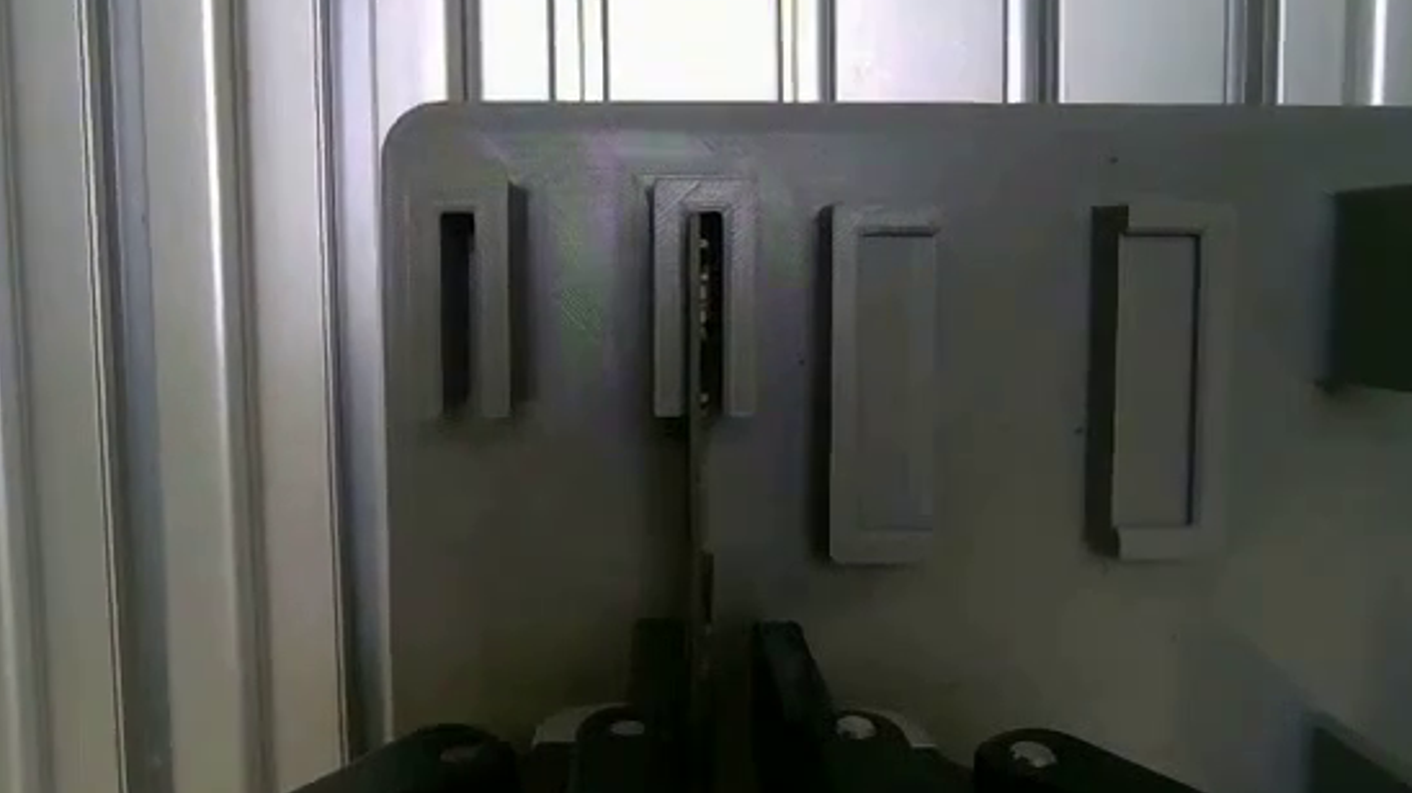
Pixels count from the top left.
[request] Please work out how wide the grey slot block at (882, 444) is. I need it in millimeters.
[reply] 17mm.
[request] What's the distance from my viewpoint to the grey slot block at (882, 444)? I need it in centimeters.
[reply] 16.4cm.
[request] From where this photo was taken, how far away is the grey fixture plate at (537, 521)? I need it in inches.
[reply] 6.7in.
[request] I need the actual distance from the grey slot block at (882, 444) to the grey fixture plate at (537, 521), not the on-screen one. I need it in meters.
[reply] 0.059m.
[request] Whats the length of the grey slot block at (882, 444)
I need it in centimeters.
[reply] 5.7cm.
